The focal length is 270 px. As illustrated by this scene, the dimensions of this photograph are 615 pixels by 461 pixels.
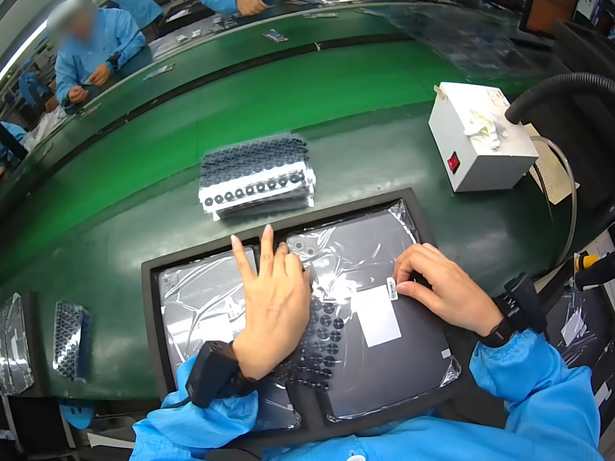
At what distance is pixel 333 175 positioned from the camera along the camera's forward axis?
1.436 ft

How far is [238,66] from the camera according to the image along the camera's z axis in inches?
24.18

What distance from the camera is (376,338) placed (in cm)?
31.3

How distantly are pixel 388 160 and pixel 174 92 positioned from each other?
60.2 centimetres

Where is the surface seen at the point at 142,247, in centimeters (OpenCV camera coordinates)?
(-29.9, 2.9, 42.8)

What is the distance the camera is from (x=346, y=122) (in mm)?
476

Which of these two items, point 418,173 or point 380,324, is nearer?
point 380,324

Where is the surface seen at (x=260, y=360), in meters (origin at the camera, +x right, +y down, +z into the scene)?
(-0.049, 0.133, 0.254)

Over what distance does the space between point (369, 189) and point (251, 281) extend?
0.228 meters

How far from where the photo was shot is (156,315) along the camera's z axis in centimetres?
34.8

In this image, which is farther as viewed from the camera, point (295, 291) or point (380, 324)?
point (380, 324)

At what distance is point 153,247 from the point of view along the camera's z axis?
0.426 metres

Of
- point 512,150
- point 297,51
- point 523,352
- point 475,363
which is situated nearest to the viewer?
point 523,352

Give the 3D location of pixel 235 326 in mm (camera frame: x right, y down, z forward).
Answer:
(-97, 127, 339)

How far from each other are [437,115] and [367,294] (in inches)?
12.64

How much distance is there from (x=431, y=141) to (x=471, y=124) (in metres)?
0.123

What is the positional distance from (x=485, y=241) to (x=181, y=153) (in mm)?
599

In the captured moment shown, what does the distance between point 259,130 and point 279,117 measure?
48mm

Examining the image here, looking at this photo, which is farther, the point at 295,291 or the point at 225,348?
the point at 295,291

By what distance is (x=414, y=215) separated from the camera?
35.2 centimetres

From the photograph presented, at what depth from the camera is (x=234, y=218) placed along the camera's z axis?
0.437 metres

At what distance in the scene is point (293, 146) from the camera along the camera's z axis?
15.95 inches

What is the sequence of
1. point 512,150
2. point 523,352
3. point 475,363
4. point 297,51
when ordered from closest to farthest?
point 523,352
point 475,363
point 512,150
point 297,51
